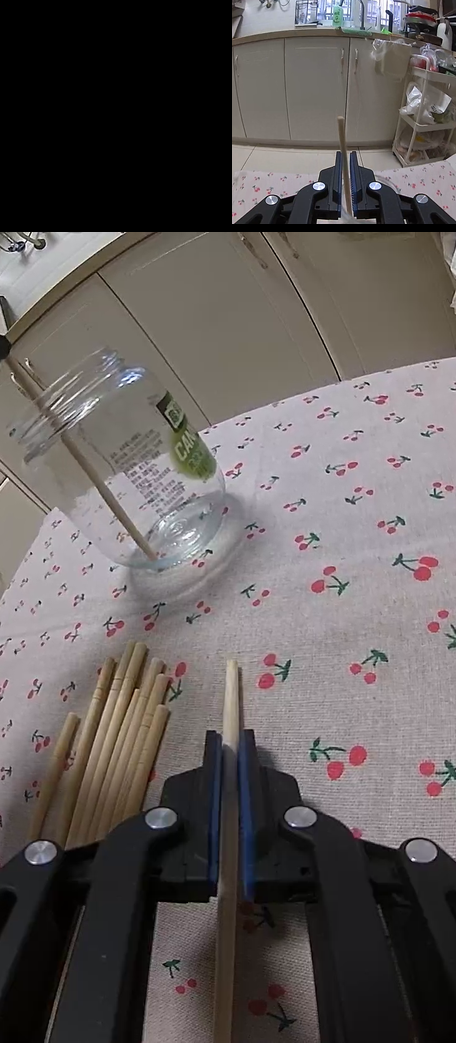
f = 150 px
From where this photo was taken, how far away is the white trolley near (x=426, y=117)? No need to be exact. 71 centimetres
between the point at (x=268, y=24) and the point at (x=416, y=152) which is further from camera The point at (x=268, y=24)
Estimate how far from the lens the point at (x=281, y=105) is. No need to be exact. 91 centimetres
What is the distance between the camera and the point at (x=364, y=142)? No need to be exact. 105 centimetres
